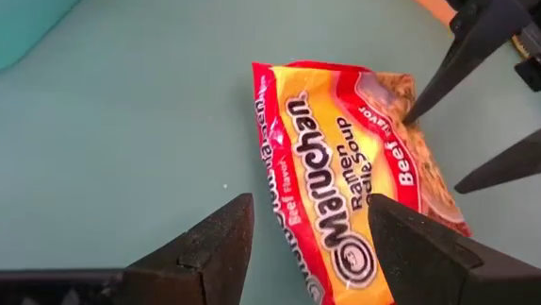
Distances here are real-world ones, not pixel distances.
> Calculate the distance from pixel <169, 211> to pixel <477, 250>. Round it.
Approximately 4 in
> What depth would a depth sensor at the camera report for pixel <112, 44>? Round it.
Approximately 6 in
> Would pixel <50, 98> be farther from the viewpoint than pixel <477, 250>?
Yes
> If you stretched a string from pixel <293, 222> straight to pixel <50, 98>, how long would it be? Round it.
Approximately 4 in
